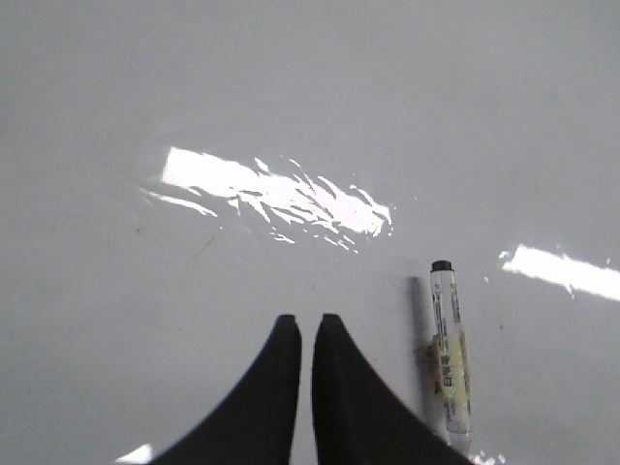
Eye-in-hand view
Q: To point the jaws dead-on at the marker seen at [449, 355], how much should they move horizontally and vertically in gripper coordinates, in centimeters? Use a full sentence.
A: Aligning the claw with the marker seen at [449, 355] in the end effector's frame takes 9.2 cm to the right and 12.2 cm down.
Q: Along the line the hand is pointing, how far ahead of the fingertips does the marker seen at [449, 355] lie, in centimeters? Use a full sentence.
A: In the pointing direction, the distance still to close between the jaws and the marker seen at [449, 355] is 15.9 cm.
